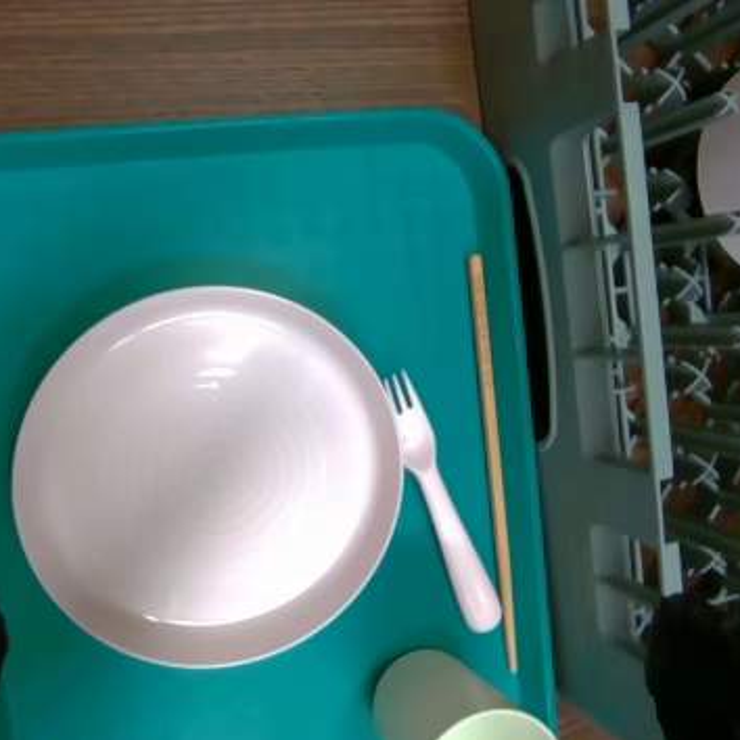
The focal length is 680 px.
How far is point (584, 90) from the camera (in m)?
0.295
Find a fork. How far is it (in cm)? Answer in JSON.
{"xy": [481, 609], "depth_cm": 37.9}
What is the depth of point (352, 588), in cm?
34.7
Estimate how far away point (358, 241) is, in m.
0.356
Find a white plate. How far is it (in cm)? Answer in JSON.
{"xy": [207, 481], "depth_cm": 34.4}
